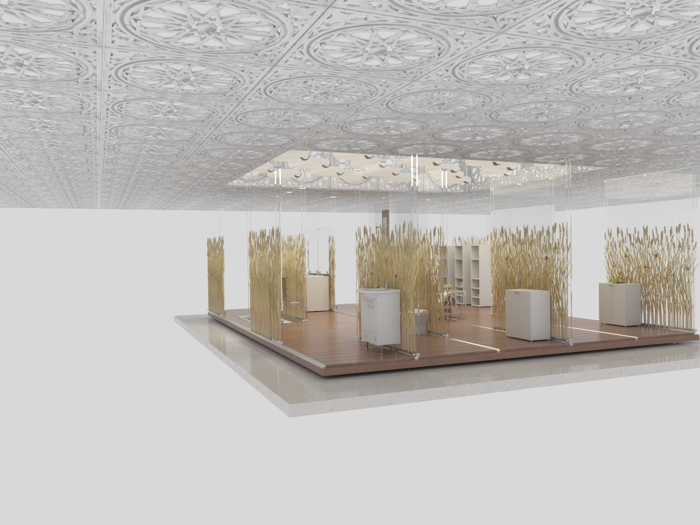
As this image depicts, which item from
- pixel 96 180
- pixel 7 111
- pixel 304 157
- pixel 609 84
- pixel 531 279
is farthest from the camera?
pixel 96 180

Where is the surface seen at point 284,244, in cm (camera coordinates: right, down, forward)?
(-138, -38, 1277)

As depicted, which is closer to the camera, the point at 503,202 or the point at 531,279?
the point at 531,279

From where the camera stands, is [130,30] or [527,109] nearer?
[130,30]

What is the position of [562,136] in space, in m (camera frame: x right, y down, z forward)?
(2.75, -1.63, 7.86)

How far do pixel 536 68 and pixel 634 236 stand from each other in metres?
6.76

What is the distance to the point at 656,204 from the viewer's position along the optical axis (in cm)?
1014

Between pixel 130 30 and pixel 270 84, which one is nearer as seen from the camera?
pixel 130 30

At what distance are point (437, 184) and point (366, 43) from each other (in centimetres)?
534

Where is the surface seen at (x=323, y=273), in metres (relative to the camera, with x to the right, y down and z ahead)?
(-0.62, 0.26, 14.18)

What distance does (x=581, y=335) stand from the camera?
9.33 metres

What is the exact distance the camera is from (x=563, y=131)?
7.54 metres

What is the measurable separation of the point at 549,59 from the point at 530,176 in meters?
4.74

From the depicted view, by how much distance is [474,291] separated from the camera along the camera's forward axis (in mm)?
14625

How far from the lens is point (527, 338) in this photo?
8.87 m

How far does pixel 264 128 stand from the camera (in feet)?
23.2

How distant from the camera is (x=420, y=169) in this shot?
48.9ft

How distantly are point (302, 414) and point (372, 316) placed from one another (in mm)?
2250

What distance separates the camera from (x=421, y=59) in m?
4.65

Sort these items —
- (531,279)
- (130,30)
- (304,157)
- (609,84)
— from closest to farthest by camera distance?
(130,30)
(609,84)
(531,279)
(304,157)

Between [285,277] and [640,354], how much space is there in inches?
272

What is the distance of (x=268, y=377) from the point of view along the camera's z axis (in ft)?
24.0

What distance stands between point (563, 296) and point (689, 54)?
4.61 metres
